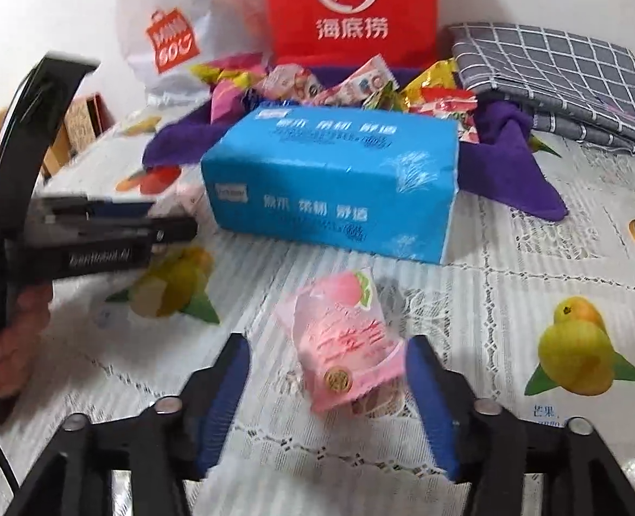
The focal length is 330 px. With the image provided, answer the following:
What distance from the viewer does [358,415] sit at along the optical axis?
0.430 ft

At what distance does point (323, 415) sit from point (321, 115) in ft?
0.597

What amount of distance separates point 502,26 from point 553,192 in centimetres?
36.1

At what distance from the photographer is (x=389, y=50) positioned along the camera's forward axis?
0.369m

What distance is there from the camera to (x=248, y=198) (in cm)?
20.4

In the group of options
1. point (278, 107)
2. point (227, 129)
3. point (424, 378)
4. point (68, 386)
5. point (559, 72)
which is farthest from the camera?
point (559, 72)

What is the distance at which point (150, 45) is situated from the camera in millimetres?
409

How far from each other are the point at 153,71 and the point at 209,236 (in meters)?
0.400

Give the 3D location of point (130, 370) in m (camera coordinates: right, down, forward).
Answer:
(-0.103, 0.062, 0.156)

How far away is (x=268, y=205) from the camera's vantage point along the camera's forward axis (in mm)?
202

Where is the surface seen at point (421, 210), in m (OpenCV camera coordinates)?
(0.054, -0.025, 0.168)

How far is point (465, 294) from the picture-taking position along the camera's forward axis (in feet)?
0.562

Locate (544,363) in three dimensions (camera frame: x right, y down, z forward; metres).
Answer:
(0.113, 0.053, 0.133)

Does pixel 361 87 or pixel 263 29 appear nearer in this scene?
pixel 361 87

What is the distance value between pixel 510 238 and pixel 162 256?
9.44 inches

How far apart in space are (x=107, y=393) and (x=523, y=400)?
0.211 meters

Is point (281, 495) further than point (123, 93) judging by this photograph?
No

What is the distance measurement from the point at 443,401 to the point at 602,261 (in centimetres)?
19.4

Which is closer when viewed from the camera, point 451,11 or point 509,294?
point 509,294

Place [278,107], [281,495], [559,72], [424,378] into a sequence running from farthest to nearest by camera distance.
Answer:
[559,72]
[278,107]
[281,495]
[424,378]

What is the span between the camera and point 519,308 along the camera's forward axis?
159mm

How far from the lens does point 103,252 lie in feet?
0.442

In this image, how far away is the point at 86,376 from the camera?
15.3cm
